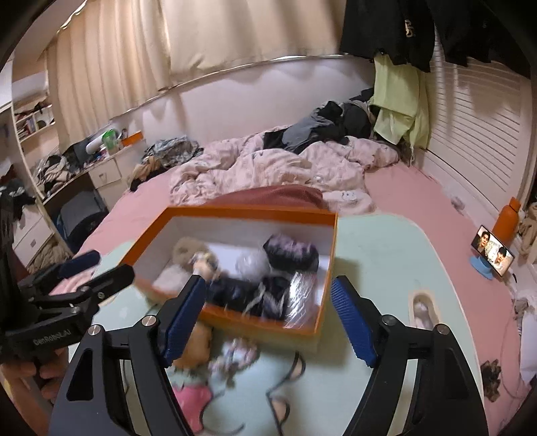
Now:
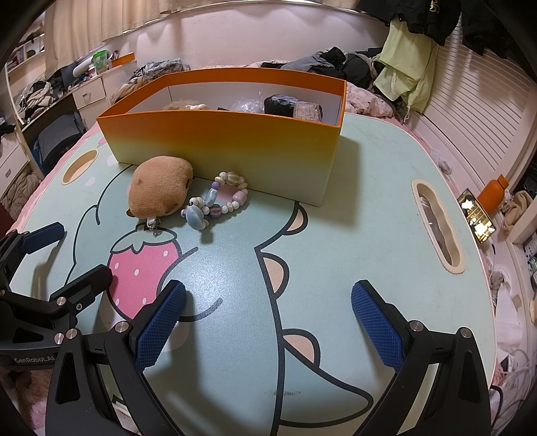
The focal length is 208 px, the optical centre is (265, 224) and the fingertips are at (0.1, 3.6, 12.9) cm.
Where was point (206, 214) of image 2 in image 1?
[227, 370]
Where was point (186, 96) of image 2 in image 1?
[193, 231]
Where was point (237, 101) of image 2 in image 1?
[240, 248]
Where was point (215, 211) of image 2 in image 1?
[233, 368]
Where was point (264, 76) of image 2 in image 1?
[262, 215]
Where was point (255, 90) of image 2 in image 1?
[254, 228]
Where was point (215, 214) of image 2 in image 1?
[233, 369]
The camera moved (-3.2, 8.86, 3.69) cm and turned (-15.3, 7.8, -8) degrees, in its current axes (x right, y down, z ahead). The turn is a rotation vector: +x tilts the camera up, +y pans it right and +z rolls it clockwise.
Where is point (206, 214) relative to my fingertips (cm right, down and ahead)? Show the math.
Match in image 1: (227, 370)
Lens distortion: too large to triangulate
Estimated depth ≈ 13.8 cm
Right of the camera ≈ -4.1 cm
Down from the camera ≈ -0.7 cm
From the fingertips = (right, down, depth) - fingertips = (-4.1, -0.7, 13.8) - (0.1, 3.6, 12.9) = (-4.2, -4.3, 0.9) cm
If I closed now, would that point be between the fingertips? no
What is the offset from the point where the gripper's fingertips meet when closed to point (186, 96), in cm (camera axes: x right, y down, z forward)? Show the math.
Match in image 1: (193, 231)
Lens distortion: too large to triangulate
Estimated depth ≈ 23.1 cm
Right of the camera ≈ -11.0 cm
Down from the camera ≈ -17.8 cm
From the fingertips = (right, down, depth) - fingertips = (-11.0, -17.8, 23.1) - (0.1, 3.6, 12.9) = (-11.1, -21.4, 10.2) cm
If I closed now, would that point be between the fingertips? no
